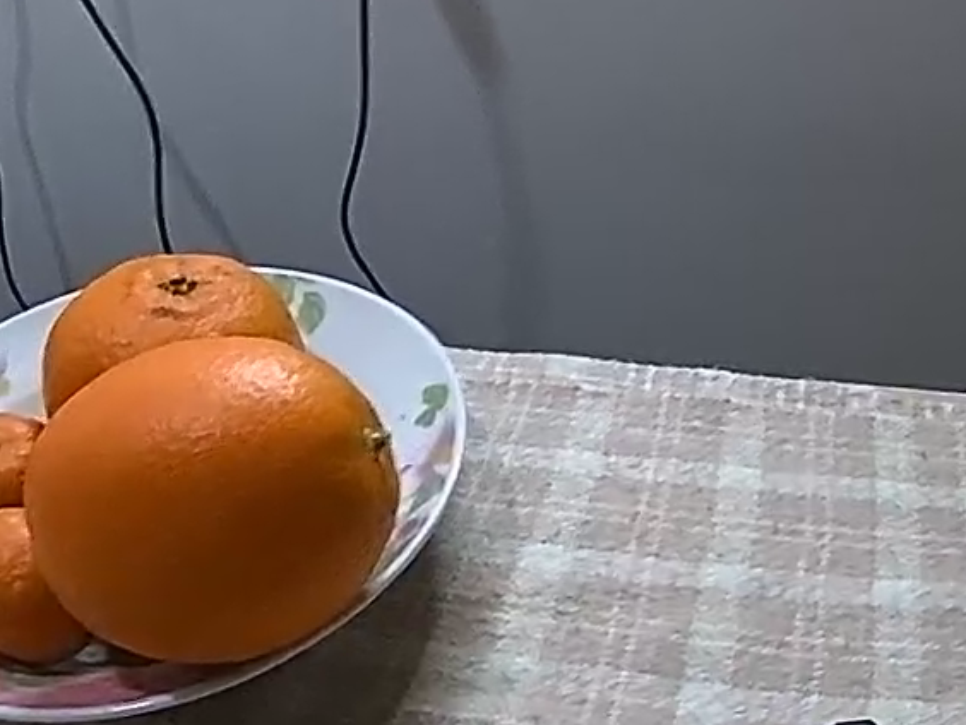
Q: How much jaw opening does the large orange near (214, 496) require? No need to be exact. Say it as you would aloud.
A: Seven centimetres.
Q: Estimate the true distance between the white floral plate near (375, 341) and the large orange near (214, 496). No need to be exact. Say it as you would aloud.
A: Thirteen centimetres.
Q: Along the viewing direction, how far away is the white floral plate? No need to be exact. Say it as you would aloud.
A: Thirty-one centimetres.
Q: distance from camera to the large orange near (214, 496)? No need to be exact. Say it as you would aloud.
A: Nineteen centimetres.
